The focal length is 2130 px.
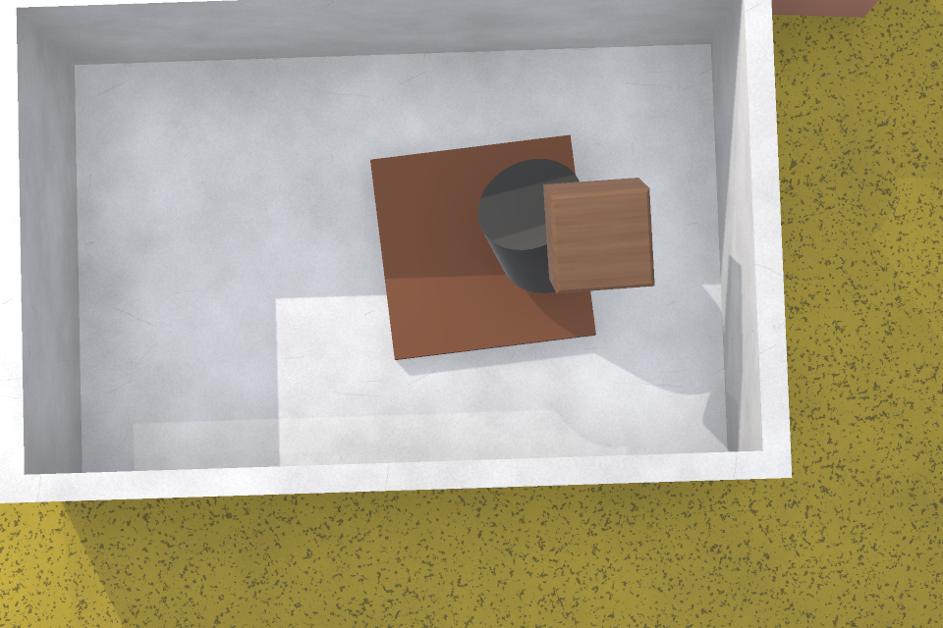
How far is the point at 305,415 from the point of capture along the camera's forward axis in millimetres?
924

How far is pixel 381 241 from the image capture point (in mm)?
922

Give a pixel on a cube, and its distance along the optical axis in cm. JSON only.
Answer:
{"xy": [599, 235], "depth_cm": 82.9}

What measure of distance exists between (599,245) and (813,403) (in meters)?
0.152

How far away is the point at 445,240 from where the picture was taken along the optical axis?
0.922m

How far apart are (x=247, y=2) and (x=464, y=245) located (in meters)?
0.158

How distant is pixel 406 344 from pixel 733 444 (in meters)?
0.146

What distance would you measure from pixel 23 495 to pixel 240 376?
144 millimetres

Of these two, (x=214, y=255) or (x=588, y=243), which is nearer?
(x=588, y=243)

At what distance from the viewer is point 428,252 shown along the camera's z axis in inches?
36.28

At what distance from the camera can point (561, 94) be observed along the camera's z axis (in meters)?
0.933

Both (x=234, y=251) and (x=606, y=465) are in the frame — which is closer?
(x=606, y=465)

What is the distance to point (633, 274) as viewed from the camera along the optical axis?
0.833 metres

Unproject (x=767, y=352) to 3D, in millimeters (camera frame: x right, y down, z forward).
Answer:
(112, 15, 808)

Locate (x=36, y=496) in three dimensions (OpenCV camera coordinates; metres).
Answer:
(-0.164, 0.069, 0.805)

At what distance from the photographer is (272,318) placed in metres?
0.927

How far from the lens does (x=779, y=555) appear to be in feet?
3.023
